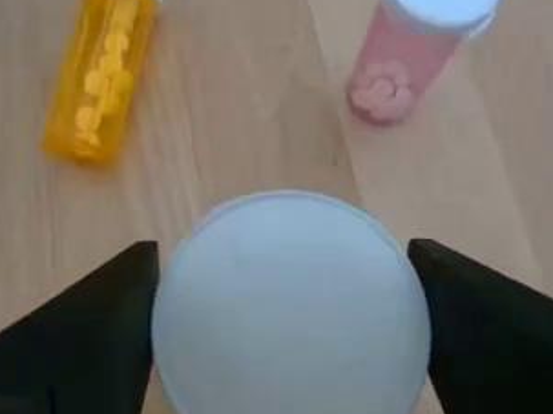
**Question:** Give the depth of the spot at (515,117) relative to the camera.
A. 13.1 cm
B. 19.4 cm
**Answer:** B. 19.4 cm

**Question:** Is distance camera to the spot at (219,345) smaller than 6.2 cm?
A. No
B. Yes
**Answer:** A. No

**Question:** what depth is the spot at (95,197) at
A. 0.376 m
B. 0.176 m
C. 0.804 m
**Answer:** B. 0.176 m

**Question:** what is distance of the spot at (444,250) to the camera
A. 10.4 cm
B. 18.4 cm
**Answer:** A. 10.4 cm

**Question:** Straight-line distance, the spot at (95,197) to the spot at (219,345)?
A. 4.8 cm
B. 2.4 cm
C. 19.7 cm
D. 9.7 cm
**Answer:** D. 9.7 cm

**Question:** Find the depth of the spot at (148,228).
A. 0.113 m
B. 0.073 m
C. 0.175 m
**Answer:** C. 0.175 m

